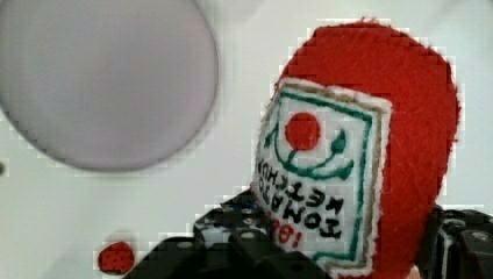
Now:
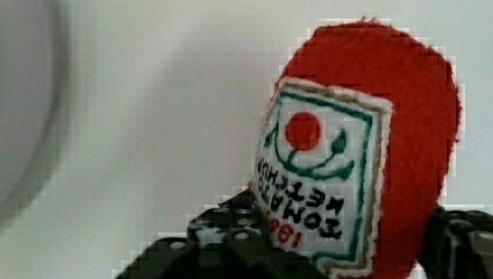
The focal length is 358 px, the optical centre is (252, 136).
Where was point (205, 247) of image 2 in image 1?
on the gripper
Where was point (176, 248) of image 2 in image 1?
on the gripper
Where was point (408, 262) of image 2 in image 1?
moved
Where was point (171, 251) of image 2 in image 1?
on the gripper
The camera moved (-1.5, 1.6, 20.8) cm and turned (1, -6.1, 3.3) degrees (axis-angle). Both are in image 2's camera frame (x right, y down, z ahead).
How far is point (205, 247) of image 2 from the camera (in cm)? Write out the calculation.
Match in image 1: it moves with the camera, so can't triangulate
Depth: about 10.9 cm
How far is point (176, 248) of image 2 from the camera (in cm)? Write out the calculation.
Match in image 1: it moves with the camera, so can't triangulate
Depth: about 9.9 cm
